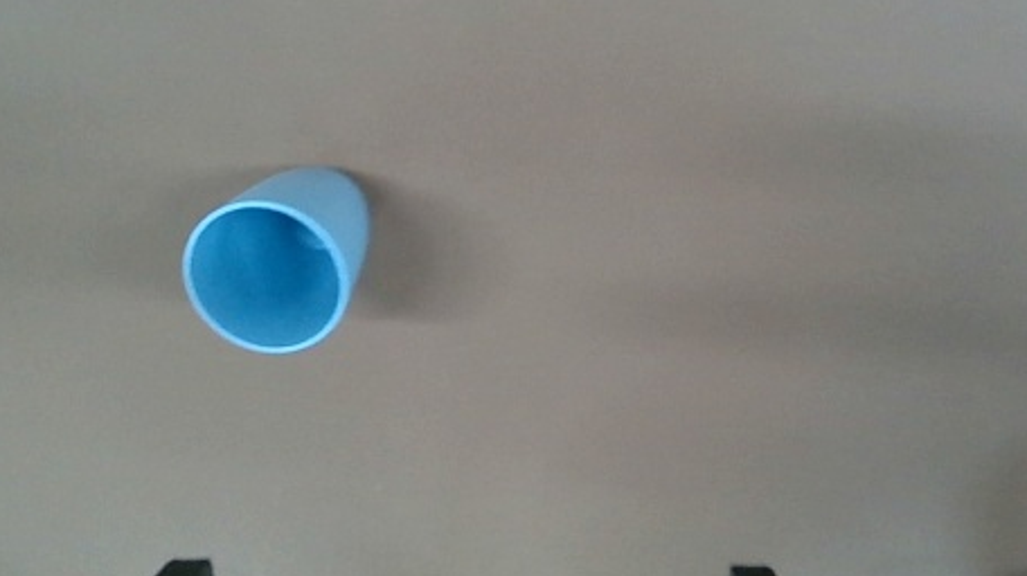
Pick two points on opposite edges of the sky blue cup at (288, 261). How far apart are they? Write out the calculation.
Actual size ≈ 10.3 cm
Opposite edges: (201, 315), (368, 213)
Apparent size = √((368 - 201)² + (315 - 213)²) = 196 px
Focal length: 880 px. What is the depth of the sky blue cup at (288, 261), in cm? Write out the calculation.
Distance = focal length × actual size / apparent size = 880 × 10.3 / 196 = 46.2 cm
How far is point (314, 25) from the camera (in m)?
0.47
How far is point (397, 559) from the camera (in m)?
0.60
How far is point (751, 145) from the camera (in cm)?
48.5
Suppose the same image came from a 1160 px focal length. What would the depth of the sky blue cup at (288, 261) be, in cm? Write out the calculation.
Distance = focal length × actual size / apparent size = 1160 × 10.3 / 196 = 61.0 cm
